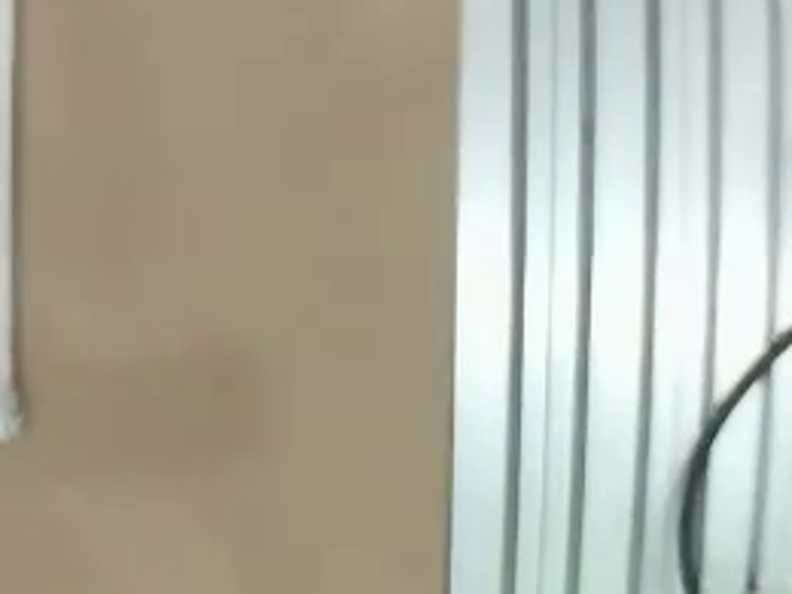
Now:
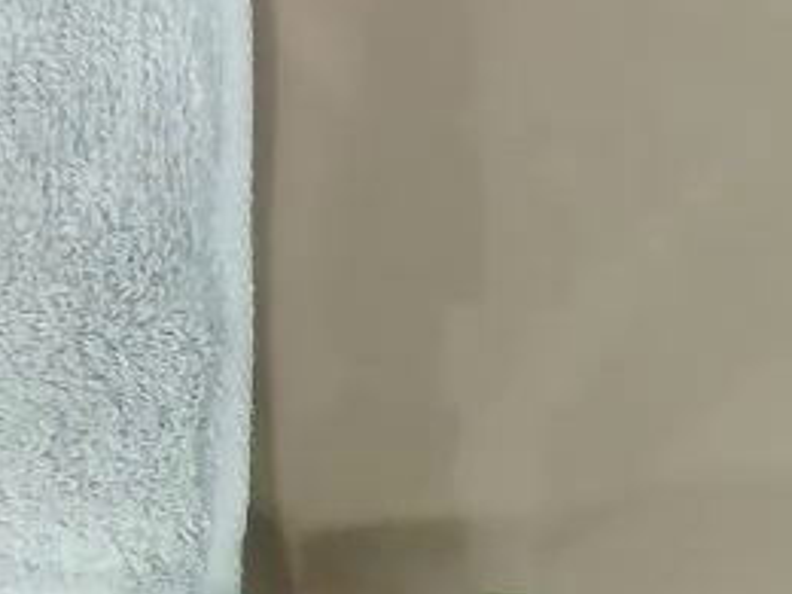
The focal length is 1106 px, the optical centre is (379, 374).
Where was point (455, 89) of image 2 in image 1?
[106, 143]
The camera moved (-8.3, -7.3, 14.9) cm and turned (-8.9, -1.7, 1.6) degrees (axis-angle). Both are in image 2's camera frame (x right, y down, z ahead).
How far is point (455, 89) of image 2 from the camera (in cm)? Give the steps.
Match in image 1: (106, 143)
Lens distortion: too large to triangulate
Depth: about 14.8 cm
